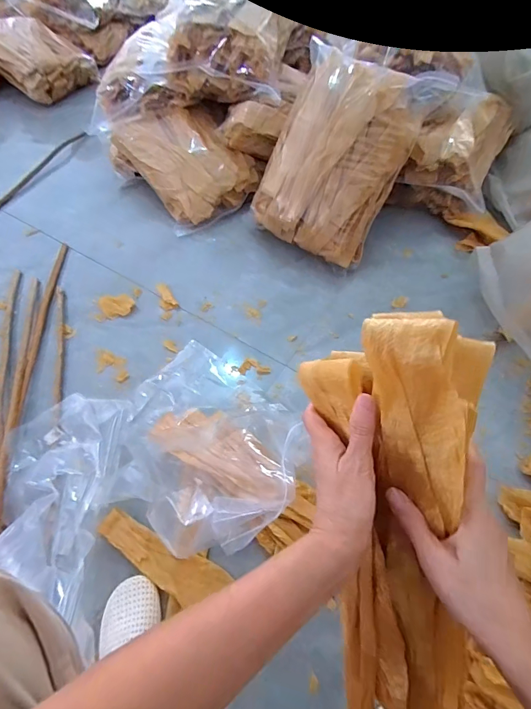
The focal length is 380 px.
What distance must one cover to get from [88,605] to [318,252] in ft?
2.832

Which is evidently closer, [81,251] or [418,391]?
[418,391]

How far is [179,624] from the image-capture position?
0.837ft

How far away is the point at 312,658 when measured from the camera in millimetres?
602

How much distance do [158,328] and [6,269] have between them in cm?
52.3

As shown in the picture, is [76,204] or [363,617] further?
[76,204]

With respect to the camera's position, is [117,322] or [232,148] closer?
[117,322]

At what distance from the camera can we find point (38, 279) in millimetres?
1041

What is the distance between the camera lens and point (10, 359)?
0.905 metres

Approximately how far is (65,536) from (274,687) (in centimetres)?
39.9

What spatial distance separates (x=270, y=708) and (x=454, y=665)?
39.5 cm

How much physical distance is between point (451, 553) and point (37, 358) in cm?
93.9

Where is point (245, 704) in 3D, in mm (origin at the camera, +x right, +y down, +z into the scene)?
(-29, 519, 569)

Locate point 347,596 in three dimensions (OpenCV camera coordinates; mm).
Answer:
(80, 236, 374)

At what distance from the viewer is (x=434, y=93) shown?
0.876 metres

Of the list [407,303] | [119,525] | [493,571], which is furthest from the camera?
[407,303]

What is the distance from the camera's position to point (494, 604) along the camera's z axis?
25.2 centimetres

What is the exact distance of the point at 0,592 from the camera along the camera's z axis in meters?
0.314

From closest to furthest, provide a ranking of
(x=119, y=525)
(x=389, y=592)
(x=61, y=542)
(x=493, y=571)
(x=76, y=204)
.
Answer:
1. (x=493, y=571)
2. (x=389, y=592)
3. (x=61, y=542)
4. (x=119, y=525)
5. (x=76, y=204)

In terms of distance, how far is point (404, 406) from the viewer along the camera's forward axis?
0.921ft

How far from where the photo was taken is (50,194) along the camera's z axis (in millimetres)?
1281

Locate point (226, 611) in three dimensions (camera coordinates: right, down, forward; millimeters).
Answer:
(-26, 174, 259)

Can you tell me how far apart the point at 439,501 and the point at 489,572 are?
52 millimetres
